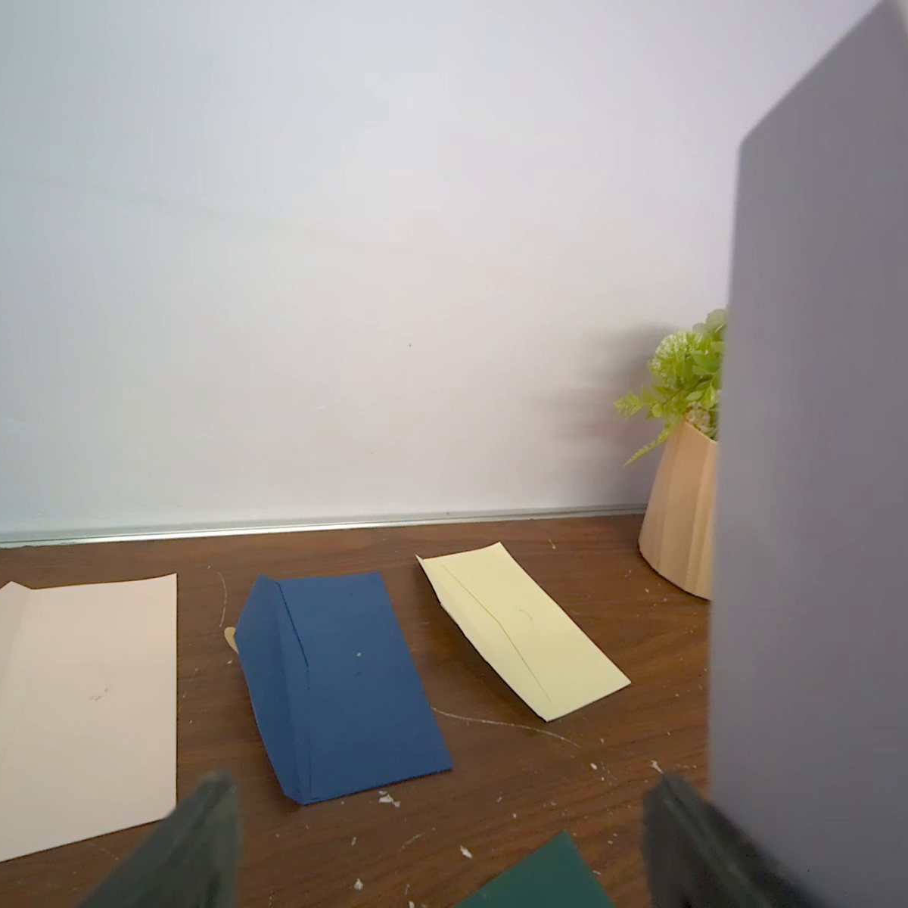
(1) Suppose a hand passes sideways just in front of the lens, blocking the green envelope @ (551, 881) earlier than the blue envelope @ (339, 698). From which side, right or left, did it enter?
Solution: right
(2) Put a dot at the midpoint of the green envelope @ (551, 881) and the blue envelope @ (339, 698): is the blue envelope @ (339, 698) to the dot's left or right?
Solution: left
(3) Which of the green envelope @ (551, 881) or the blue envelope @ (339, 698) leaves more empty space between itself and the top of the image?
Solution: the green envelope
